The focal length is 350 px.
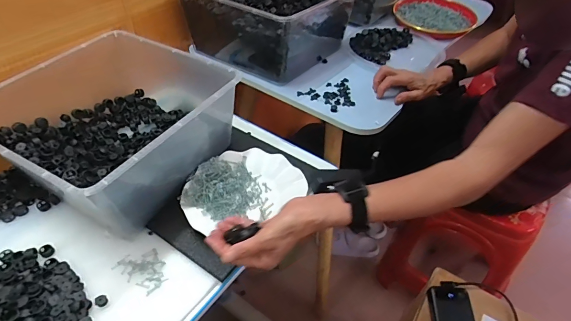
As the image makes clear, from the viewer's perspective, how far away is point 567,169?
0.574 m

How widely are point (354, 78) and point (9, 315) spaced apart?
0.676 m

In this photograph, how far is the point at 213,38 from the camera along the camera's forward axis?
76.1cm

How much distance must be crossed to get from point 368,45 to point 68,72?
24.80 inches

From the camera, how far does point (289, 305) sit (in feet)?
3.836

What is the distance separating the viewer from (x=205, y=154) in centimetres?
60.6

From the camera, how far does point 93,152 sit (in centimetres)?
61.5

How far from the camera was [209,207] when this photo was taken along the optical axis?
1.777 ft

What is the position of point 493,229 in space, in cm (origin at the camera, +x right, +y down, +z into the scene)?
(49.2, 16.2, 80.4)

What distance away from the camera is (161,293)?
479 millimetres

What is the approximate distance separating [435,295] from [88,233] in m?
0.603

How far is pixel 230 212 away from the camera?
544 mm

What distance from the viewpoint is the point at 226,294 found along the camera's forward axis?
1097 mm

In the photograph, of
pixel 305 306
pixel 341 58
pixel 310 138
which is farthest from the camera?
pixel 310 138

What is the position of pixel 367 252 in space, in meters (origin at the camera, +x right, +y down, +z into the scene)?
(0.291, 0.325, 1.224)

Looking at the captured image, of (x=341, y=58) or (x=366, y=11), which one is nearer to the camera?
(x=341, y=58)

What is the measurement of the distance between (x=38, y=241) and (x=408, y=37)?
889 mm

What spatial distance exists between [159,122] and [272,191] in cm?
27.8

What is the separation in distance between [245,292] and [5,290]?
0.782 meters

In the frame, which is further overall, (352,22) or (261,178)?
(352,22)

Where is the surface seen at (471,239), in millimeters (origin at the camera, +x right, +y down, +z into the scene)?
(470, 198, 862)

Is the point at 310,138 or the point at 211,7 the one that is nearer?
the point at 211,7

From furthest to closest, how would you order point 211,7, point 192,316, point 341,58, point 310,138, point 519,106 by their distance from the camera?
point 310,138 > point 341,58 > point 211,7 > point 192,316 > point 519,106
